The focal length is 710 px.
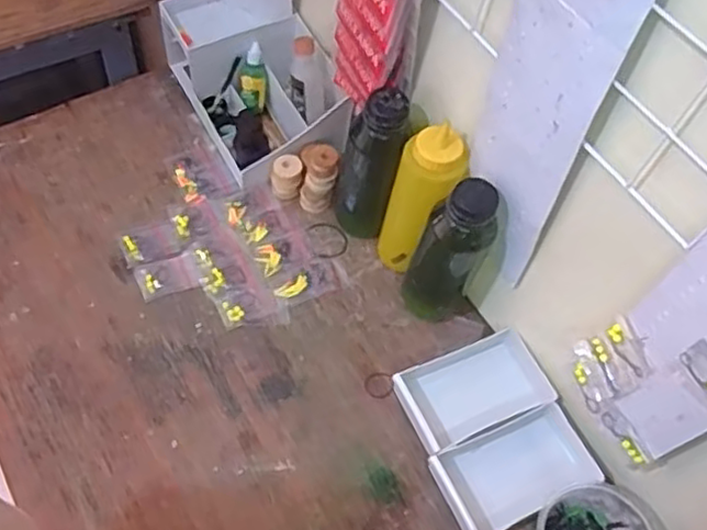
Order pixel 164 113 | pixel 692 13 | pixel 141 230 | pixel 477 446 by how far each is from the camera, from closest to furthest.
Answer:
pixel 692 13 → pixel 477 446 → pixel 141 230 → pixel 164 113

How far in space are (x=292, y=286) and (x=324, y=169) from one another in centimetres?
13.0

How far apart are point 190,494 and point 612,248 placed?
1.390 ft

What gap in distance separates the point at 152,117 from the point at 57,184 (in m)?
0.144

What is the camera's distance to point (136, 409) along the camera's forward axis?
677mm

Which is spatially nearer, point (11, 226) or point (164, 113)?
point (11, 226)

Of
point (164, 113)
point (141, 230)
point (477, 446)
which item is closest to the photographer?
point (477, 446)

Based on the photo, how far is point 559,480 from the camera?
2.283 feet

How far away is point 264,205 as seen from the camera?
2.623 ft

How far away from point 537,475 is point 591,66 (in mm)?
398

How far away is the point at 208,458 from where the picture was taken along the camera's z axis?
665 millimetres

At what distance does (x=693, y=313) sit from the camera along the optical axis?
0.489m

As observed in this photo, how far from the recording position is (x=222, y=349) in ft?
2.358

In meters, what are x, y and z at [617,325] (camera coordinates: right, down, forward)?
(0.204, 0.047, 0.573)

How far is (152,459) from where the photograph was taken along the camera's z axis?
660 millimetres

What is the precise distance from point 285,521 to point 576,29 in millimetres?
471

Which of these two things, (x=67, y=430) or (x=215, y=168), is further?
(x=215, y=168)

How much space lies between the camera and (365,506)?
0.658 m

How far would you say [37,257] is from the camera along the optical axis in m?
0.750

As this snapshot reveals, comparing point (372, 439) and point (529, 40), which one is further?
point (372, 439)

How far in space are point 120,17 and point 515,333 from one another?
58.7 centimetres

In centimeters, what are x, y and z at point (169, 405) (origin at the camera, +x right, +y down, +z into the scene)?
(-18.2, 13.9, 68.5)

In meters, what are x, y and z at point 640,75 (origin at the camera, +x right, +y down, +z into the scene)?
(0.178, -0.119, 0.463)
